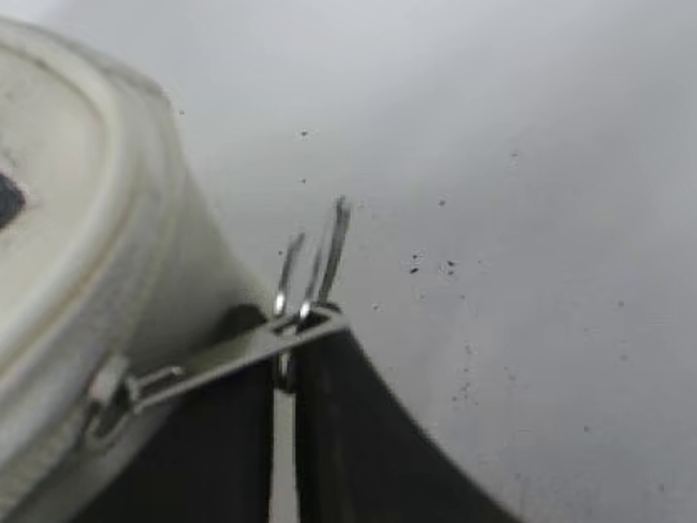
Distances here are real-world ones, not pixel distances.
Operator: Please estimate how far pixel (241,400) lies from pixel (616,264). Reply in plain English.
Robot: The distance is about 0.154 m.
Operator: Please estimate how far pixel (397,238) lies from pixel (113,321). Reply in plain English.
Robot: The distance is about 0.159 m.
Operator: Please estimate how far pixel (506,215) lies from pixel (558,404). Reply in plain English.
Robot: The distance is about 0.057 m.
